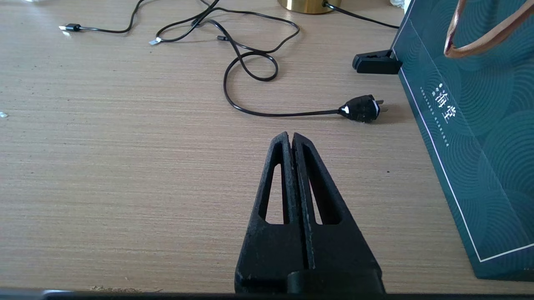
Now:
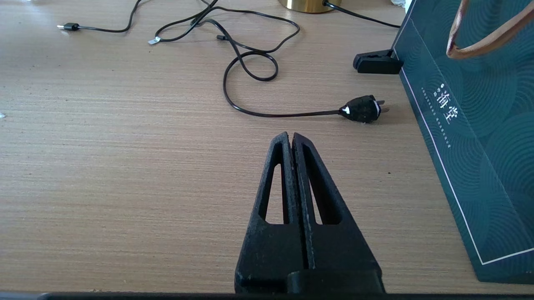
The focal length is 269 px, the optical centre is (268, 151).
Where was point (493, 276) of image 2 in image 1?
[491, 273]
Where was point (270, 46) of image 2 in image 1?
[270, 46]
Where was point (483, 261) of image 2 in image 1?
[481, 259]
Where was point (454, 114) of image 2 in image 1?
[453, 113]
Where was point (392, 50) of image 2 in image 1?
[391, 50]
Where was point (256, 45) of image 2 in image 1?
[256, 46]
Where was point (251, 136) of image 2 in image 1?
[251, 135]
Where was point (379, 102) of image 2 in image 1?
[378, 102]
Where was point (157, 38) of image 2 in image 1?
[158, 39]
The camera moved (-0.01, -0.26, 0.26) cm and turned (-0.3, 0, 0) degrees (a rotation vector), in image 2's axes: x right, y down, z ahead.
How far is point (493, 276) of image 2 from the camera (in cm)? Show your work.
Match in image 1: (491, 273)
Lens distortion: small
With the camera's turn undone = (491, 273) rotated by (0.3, 0, 0) degrees = (490, 271)
Disparity in y = 271 - 276 = -5 px, too small to triangulate
Estimated depth ~ 22.5 cm
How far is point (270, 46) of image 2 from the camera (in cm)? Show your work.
Match in image 1: (270, 46)
Lens distortion: small
With the camera's turn undone = (270, 46) rotated by (0.3, 0, 0) degrees = (270, 44)
Disparity in y = 44 - 46 = -2 px, too small to triangulate
Estimated depth ~ 43.7 cm
